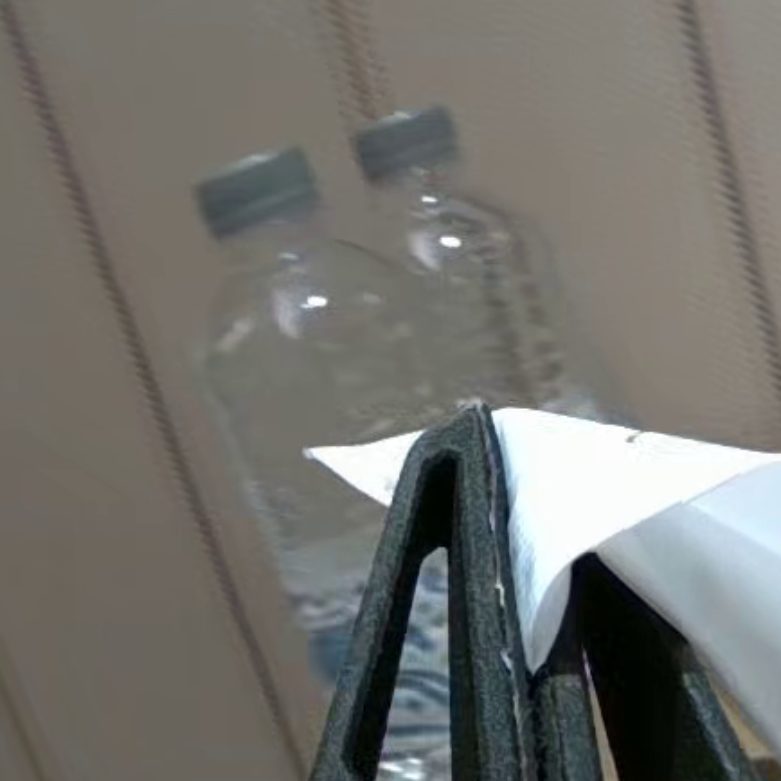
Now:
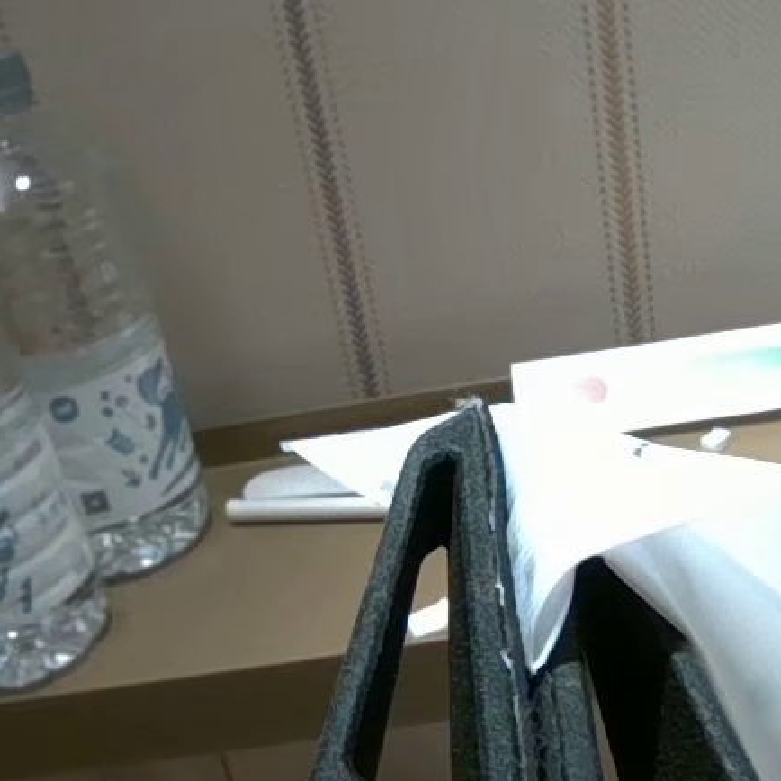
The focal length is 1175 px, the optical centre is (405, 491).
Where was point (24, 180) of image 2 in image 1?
[450, 239]
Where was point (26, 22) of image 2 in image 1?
[417, 106]
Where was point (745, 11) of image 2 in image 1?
out of view
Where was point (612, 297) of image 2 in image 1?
out of view
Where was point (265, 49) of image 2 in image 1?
[670, 99]
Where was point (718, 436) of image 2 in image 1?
out of view
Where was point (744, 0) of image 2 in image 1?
out of view
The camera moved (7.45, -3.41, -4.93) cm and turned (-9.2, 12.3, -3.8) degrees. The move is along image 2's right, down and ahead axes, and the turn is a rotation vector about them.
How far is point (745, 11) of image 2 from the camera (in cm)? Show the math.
Same point in image 1: out of view, so can't triangulate
Estimated depth ≈ 47.0 cm
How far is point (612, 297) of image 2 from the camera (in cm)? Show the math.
Same point in image 1: out of view, so can't triangulate
Estimated depth ≈ 51.7 cm
